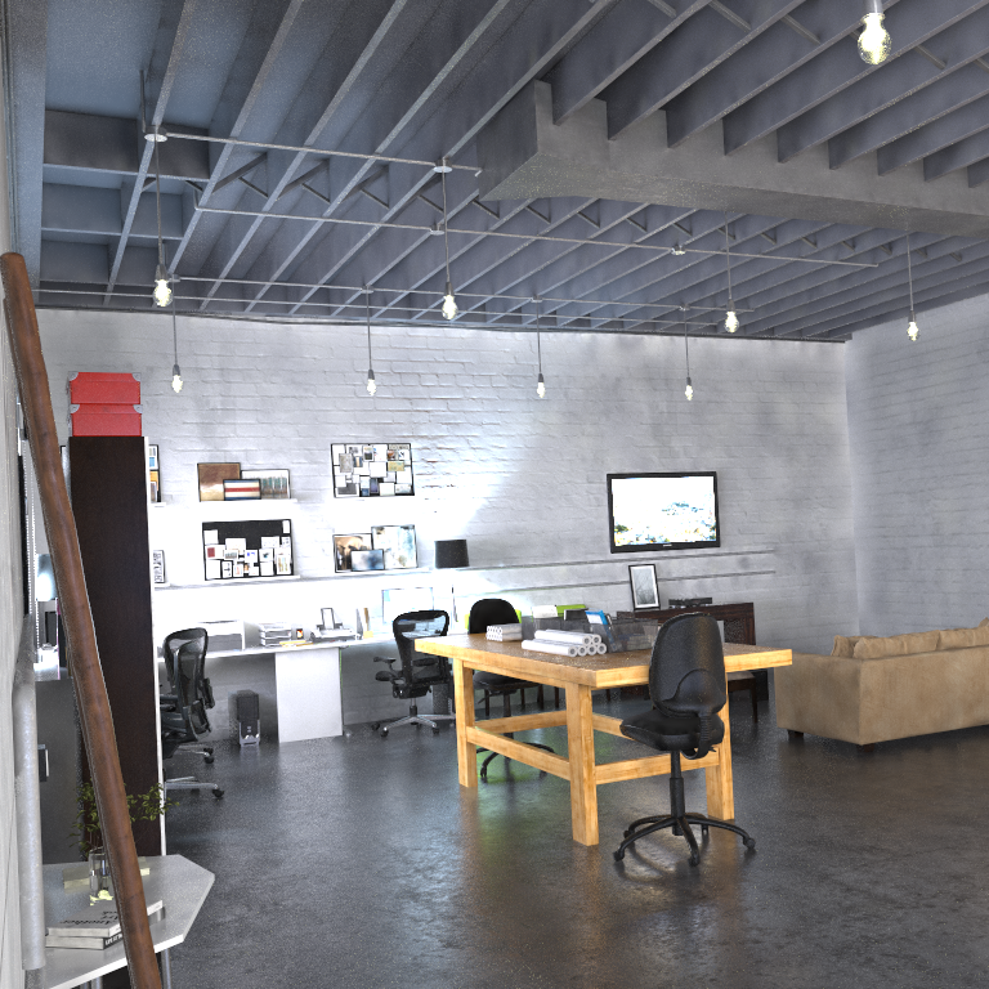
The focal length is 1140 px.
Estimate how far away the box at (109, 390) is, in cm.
467.7
